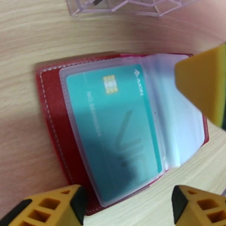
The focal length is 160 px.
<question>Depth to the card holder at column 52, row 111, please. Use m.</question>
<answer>0.084 m</answer>
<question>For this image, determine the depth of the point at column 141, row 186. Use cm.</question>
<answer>10.7 cm</answer>
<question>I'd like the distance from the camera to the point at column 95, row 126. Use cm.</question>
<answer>9.2 cm</answer>
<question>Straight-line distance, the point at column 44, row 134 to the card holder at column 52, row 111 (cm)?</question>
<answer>1.6 cm</answer>
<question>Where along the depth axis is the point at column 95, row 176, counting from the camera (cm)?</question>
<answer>9.2 cm</answer>
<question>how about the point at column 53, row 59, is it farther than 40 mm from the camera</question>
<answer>yes</answer>
